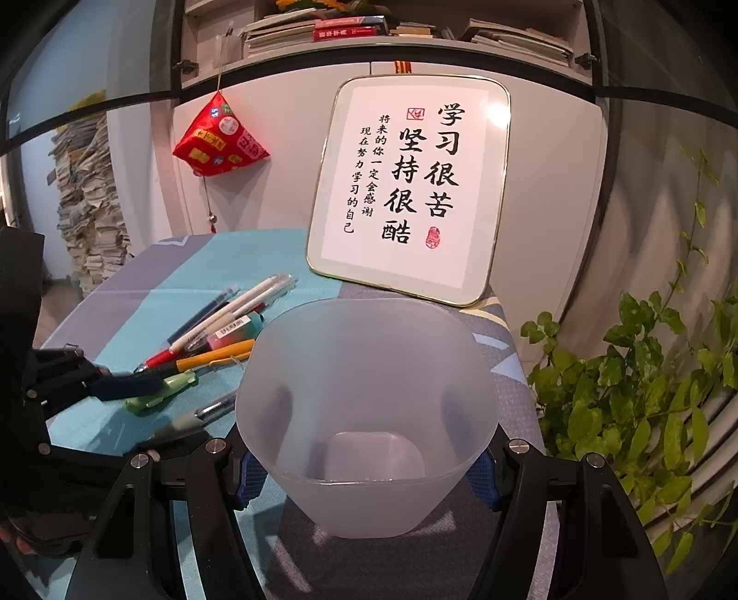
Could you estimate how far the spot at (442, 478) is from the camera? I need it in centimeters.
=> Maybe 6.1 cm.
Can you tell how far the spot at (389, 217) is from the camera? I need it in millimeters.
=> Around 262 mm.
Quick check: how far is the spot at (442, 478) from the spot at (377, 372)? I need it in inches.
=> It comes to 2.5 in.
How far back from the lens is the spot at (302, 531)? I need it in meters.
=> The depth is 0.109 m.
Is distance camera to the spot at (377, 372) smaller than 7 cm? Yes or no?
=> No
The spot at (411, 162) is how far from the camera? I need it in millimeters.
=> Roughly 244 mm from the viewpoint.
